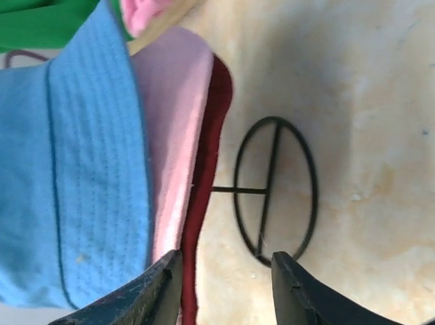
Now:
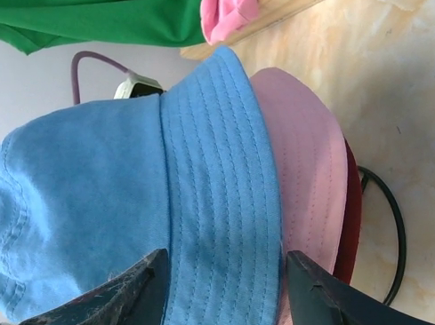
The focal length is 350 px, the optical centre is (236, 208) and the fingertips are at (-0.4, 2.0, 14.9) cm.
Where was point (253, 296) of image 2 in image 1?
[131, 202]
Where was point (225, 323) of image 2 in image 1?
[112, 234]
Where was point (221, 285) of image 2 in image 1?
[104, 199]
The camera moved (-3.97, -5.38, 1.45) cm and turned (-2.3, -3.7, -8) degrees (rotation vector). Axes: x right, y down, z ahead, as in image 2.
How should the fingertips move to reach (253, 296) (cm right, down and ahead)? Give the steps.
Same point in image 1: (131, 202)
Lens distortion: small
Corrected for the turn = (131, 202) rotated by (2.3, 3.7, 8) degrees = (158, 175)
Parallax in y = 175 - 296 = -121 px
Pixels from centre = 175 - 208 = -33 px
Depth = (focal length * move down - pixels from centre * move ahead) / parallax = (350 * (-5.38) - (-33) * 1.45) / (-121) = (-1883 - (-47.85)) / (-121) = -1835.15 / (-121) = 15.2 cm
Right of the camera = (x - centre x) * depth / focal length = (253 - 236) * 15.2 / 350 = 0.7 cm
Down from the camera = (y - centre y) * depth / focal length = (296 - 208) * 15.2 / 350 = 3.8 cm
From the fingertips = (right, down, depth) - fingertips = (0.7, 3.8, 15.2) - (-0.4, 2.0, 14.9) = (1.1, 1.8, 0.3) cm
Between the fingers? maybe
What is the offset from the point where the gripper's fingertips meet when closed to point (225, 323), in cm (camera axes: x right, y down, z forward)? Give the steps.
Same point in image 1: (112, 234)
Lens distortion: small
Corrected for the turn = (112, 234) rotated by (2.3, 3.7, 8) degrees = (136, 204)
Parallax in y = 204 - 323 = -119 px
Pixels from centre = 204 - 208 = -4 px
Depth = (focal length * move down - pixels from centre * move ahead) / parallax = (350 * (-5.38) - (-4) * 1.45) / (-119) = (-1883 - (-5.8)) / (-119) = -1877.2 / (-119) = 15.8 cm
Right of the camera = (x - centre x) * depth / focal length = (225 - 236) * 15.8 / 350 = -0.5 cm
Down from the camera = (y - centre y) * depth / focal length = (323 - 208) * 15.8 / 350 = 5.2 cm
From the fingertips = (right, down, depth) - fingertips = (-0.5, 5.2, 15.8) - (-0.4, 2.0, 14.9) = (-0.1, 3.2, 0.9) cm
Between the fingers? no
